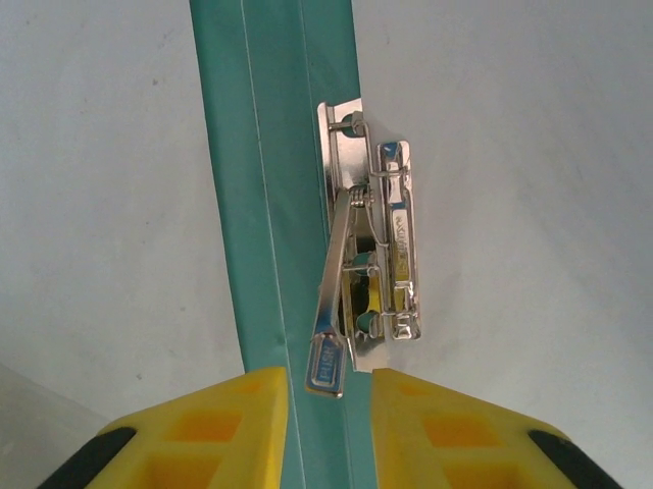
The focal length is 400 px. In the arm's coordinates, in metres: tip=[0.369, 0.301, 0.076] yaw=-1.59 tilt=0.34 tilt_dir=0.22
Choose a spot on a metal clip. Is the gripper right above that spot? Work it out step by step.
Metal clip: pixel (394, 233)
Where the gripper would land: (331, 382)
Error right in the image ≈ 0.017 m
Error up in the image ≈ 0.031 m
Image right, in the arm's axes = (cos(yaw), sin(yaw)) = (cos(-1.59), sin(-1.59)) = (-0.019, -1.000)
Image up, in the arm's axes = (-sin(yaw), cos(yaw)) = (1.000, -0.019)
Move = error right × image right + error up × image up = 0.017 × (-0.019, -1.000) + 0.031 × (1.000, -0.019) = (0.031, -0.018) m
New position = tip + move = (0.369, 0.301) + (0.031, -0.018) = (0.400, 0.283) m
Length of the move = √(0.031² + (-0.018)²) = 0.036 m
Lined up (within 0.02 m)? 0.036 ≥ 0.02, so no
